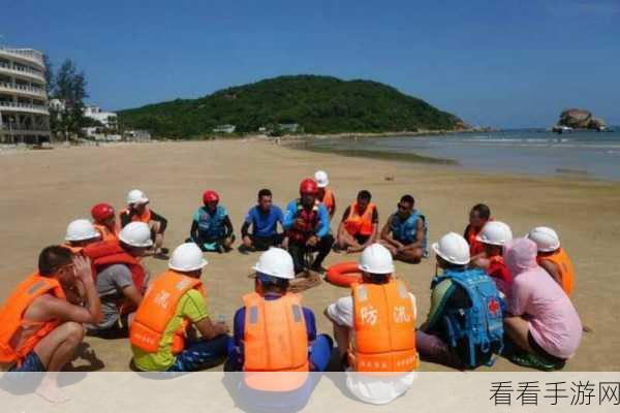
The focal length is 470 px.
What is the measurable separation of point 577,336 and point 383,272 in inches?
73.6

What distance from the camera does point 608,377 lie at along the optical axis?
404 cm

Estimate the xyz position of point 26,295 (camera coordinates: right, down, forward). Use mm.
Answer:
(-2056, 648, 3408)

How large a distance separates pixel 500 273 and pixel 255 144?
71.9m

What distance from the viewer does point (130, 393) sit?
381 cm

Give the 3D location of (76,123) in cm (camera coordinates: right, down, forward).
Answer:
(-3767, -1345, 7600)

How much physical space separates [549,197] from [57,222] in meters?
13.5

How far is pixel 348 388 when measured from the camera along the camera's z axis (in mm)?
3746

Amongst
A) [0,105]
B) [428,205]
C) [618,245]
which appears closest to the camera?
[618,245]

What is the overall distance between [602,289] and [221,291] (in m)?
5.10

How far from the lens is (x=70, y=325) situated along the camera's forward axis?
11.8 feet

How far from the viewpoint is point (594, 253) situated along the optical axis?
805 centimetres

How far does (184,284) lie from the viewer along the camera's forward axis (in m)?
3.70

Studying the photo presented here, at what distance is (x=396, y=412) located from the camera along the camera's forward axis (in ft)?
11.7

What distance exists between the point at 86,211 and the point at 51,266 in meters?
9.62

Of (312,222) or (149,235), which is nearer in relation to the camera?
(149,235)

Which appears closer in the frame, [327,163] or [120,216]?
[120,216]

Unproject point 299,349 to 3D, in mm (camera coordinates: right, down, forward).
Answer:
(-76, 1001, 3289)

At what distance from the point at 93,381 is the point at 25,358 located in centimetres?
64

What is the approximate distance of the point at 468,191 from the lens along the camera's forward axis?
51.2ft

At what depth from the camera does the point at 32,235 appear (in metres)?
9.59

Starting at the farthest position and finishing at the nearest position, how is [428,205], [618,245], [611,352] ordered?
[428,205], [618,245], [611,352]

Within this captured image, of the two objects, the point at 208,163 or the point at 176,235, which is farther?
the point at 208,163
